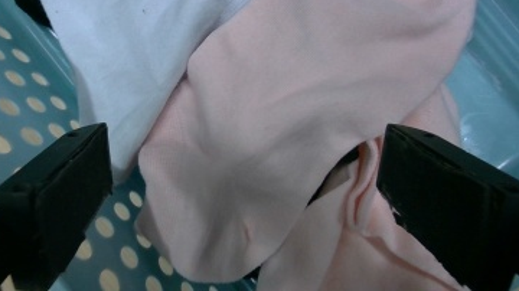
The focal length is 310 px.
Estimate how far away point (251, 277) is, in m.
0.16
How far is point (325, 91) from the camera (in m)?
0.12
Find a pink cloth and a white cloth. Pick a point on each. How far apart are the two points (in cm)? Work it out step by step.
Pink cloth: pixel (333, 55), depth ≈ 12.6 cm
White cloth: pixel (129, 0), depth ≈ 13.8 cm
Difference across the image ≈ 9.0 cm
Depth difference = 13.8 − 12.6 = 1.2 cm
Straight-line distance = √(difference across the image² + depth difference²) = √(9.0² + 1.2²) = 9.1 cm
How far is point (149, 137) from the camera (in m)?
0.14
